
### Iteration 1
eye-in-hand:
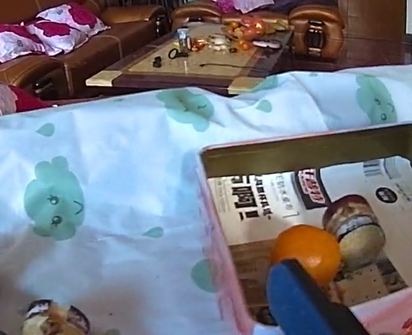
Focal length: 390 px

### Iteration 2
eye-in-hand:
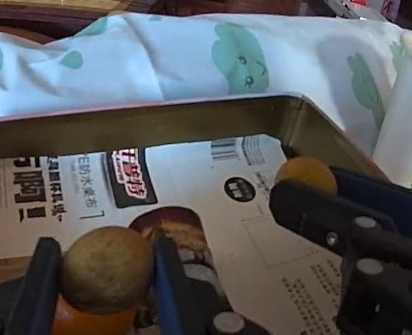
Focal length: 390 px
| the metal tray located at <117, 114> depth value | 19 centimetres |
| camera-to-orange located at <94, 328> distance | 12 centimetres |
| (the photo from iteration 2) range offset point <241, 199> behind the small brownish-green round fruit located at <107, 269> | 12 centimetres |
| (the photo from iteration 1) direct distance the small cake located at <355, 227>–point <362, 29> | 450 centimetres |
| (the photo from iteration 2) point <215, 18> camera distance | 27 centimetres |
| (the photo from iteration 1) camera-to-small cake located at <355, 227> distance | 21 centimetres |
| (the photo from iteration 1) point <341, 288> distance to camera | 21 centimetres |
